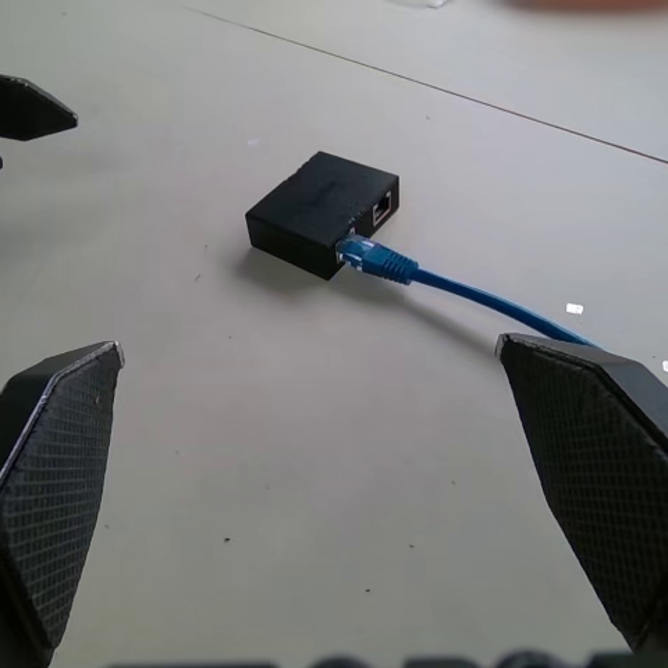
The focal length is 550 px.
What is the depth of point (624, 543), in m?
0.07
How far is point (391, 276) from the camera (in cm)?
22.3
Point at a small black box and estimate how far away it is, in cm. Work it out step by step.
Location: (336, 198)
Opposite edges: (277, 256), (367, 167)
Span in the image = √((367 − 277)² + (256 − 167)²) = 127 px
True span ≈ 6.0 cm
Distance from the camera = focal length × true span / span in the image = 550 × 6.0 / 127 = 26.0 cm
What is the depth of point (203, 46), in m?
0.42
